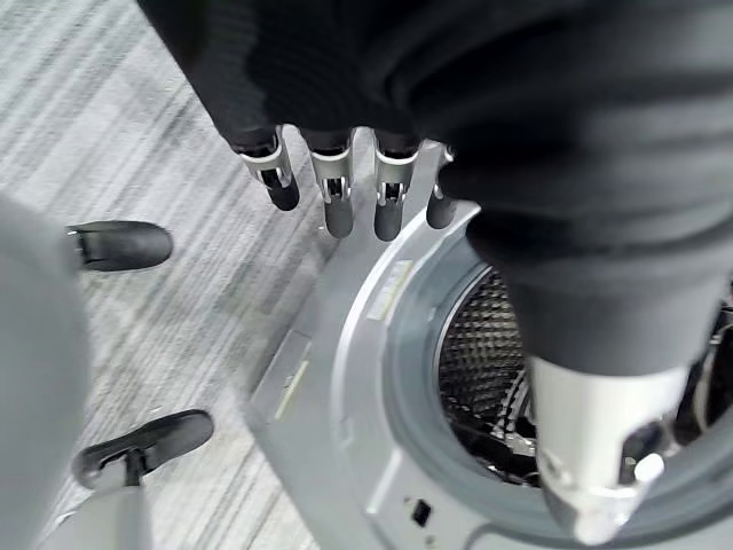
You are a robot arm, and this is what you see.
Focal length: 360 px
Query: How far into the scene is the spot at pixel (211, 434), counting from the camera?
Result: ~54.1 centimeters
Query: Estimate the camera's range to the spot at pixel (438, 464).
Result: ~29.7 centimeters
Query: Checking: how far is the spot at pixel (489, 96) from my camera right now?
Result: ~5.4 centimeters
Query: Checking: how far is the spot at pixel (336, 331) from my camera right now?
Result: ~48.9 centimeters
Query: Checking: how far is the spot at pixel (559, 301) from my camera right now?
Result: ~6.5 centimeters
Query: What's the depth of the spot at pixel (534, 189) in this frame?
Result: ~5.7 centimeters
